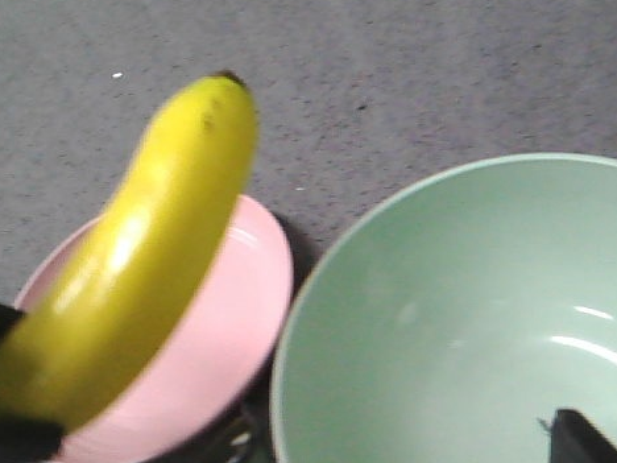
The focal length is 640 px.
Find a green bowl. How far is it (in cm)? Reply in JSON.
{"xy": [518, 289], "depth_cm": 32.2}
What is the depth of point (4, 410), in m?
0.194
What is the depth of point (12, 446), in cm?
18.7
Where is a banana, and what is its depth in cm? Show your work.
Pixel: (125, 286)
Edge pixels: (18, 417), (253, 102)
Apparent span = √((253 − 18)² + (417 − 102)²) = 393 px
Physical span ≈ 11.6 cm
Distance = focal length × physical span ÷ apparent span = 640 × 11.6 ÷ 393 = 18.9 cm
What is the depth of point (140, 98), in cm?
58.3
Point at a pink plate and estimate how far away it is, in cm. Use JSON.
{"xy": [223, 339], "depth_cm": 39.0}
